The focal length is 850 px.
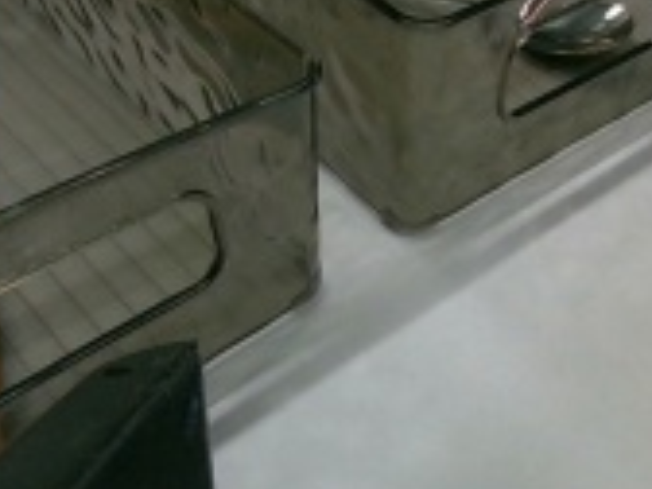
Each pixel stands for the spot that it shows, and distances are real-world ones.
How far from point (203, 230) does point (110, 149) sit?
0.163ft

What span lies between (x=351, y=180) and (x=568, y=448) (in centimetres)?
11.3

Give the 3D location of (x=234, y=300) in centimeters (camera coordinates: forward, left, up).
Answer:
(22.7, 2.3, -1.5)

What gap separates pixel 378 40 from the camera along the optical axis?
0.226 m

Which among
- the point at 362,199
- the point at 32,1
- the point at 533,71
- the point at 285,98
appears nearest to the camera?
the point at 285,98

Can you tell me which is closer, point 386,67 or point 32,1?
point 386,67

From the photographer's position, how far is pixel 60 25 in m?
0.332

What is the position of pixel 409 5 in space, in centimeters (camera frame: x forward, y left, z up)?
(35.7, -3.6, 9.8)

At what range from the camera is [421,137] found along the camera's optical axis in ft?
0.787

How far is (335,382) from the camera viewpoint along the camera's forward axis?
232 mm

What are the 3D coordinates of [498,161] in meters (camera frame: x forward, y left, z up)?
(0.269, -0.056, 0.027)

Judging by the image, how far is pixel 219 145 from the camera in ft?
0.623

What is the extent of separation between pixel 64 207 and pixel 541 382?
0.428ft

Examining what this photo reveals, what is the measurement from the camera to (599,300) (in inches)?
9.76

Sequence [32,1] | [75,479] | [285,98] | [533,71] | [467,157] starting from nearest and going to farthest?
[75,479], [285,98], [467,157], [533,71], [32,1]

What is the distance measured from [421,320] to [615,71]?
0.113 meters

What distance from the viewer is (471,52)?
8.94 inches

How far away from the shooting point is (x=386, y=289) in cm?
25.4

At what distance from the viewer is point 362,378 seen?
9.13 inches

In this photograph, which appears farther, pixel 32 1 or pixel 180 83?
pixel 32 1

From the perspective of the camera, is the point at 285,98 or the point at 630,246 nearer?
the point at 285,98

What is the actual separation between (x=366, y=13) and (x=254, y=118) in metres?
0.052

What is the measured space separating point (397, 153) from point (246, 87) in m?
0.046
